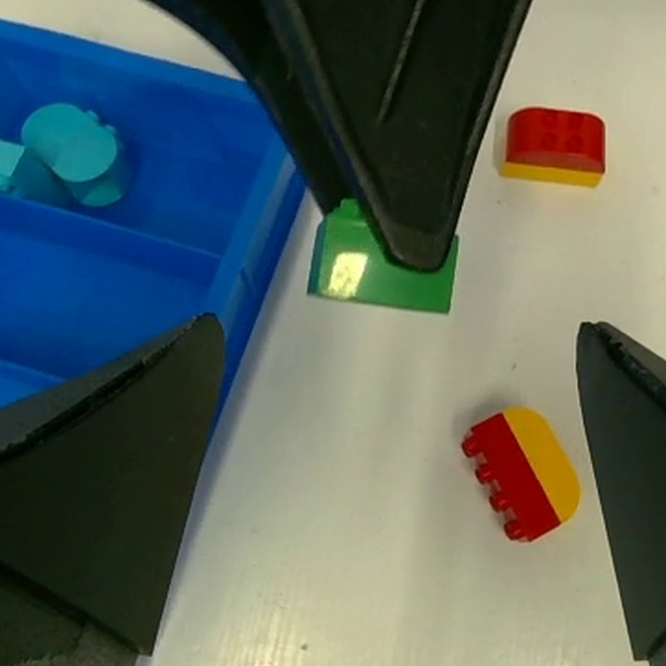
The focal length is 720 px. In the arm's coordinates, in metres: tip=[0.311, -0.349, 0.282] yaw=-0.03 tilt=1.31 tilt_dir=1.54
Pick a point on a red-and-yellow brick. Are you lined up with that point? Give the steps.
Red-and-yellow brick: pixel (521, 471)
Going straight down, the gripper lands at: (401, 483)
Gap right in the image ≈ 0.062 m
Gap up in the image ≈ 0.004 m
Image right, in the arm's axes = (cos(yaw), sin(yaw)) = (cos(-0.03), sin(-0.03)) = (1.000, -0.030)
Image up, in the arm's axes = (-sin(yaw), cos(yaw)) = (0.030, 1.000)
Move = gap right × image right + gap up × image up = 0.062 × (1.000, -0.030) + 0.004 × (0.030, 1.000) = (0.062, 0.002) m
New position = tip + move = (0.311, -0.349) + (0.062, 0.002) = (0.373, -0.347) m
Distance to move = √(0.062² + 0.002²) = 0.062 m
Lined up (within 0.02 m)? 0.062 ≥ 0.02, so no
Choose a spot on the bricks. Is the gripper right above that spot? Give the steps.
Bricks: pixel (52, 155)
Going straight down, the gripper lands at: (401, 483)
Gap right in the image ≈ -0.208 m
Gap up in the image ≈ 0.172 m
Image right, in the arm's axes = (cos(yaw), sin(yaw)) = (cos(-0.03), sin(-0.03)) = (1.000, -0.030)
Image up, in the arm's axes = (-sin(yaw), cos(yaw)) = (0.030, 1.000)
Move = gap right × image right + gap up × image up = -0.208 × (1.000, -0.030) + 0.172 × (0.030, 1.000) = (-0.203, 0.178) m
New position = tip + move = (0.311, -0.349) + (-0.203, 0.178) = (0.108, -0.171) m
Distance to move = √((-0.203)² + 0.178²) = 0.270 m
Lined up (within 0.02 m)? 0.270 ≥ 0.02, so no
